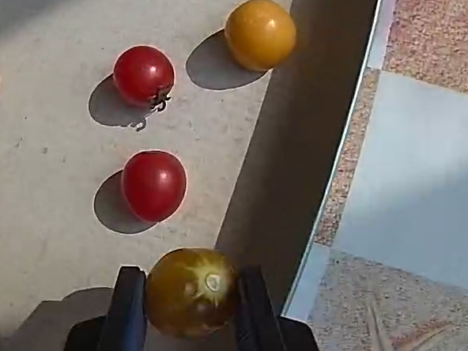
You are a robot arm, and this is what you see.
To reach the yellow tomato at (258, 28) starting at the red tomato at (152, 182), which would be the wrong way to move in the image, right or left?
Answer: left
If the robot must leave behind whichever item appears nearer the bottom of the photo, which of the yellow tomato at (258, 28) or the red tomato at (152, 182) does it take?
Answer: the yellow tomato
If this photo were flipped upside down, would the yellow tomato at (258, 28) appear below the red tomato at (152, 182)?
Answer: yes
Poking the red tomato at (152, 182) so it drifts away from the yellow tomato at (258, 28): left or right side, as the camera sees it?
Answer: right
